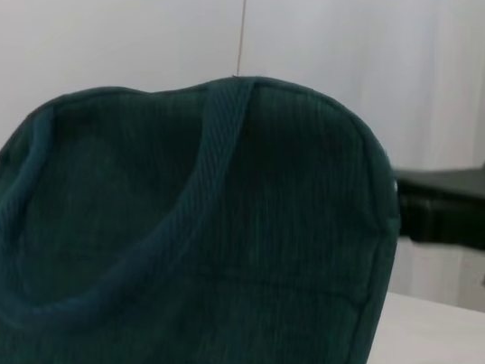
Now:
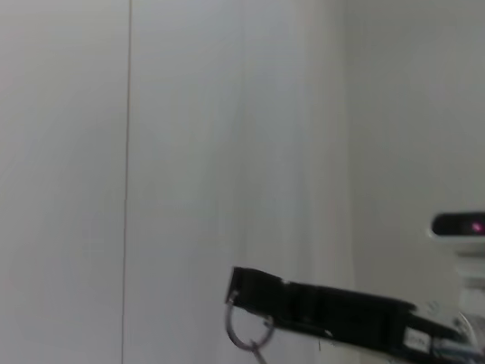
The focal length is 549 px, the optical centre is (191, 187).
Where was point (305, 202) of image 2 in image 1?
[436, 55]
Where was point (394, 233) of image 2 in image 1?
out of view
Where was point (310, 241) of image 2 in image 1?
[434, 98]
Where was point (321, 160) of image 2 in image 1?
[461, 10]
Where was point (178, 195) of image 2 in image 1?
[298, 26]
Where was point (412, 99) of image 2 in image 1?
out of view
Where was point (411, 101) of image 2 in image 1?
out of view
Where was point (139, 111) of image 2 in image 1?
out of view
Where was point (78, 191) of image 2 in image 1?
[199, 6]
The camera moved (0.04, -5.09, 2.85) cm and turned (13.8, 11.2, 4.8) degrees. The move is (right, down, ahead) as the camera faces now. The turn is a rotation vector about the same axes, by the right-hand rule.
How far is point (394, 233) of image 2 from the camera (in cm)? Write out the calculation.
Same point in image 1: out of view, so can't triangulate
Depth by eye ≈ 161.3 cm
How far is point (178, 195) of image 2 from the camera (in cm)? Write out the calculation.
Same point in image 1: (298, 26)
Lens distortion: small
Corrected for the turn = (298, 26) rotated by (-13.8, -11.2, -4.8) degrees = (179, 161)
Disparity in y = 161 − 195 = -34 px
Pixels from centre = 161 − 187 = -26 px
Depth = (focal length × move down − pixels from centre × move ahead) ÷ disparity = (549 × (-5.09) − (-26) × 2.85) ÷ (-34) = (-2794.41 − (-74.1)) ÷ (-34) = -2720.31 ÷ (-34) = 80.0 cm
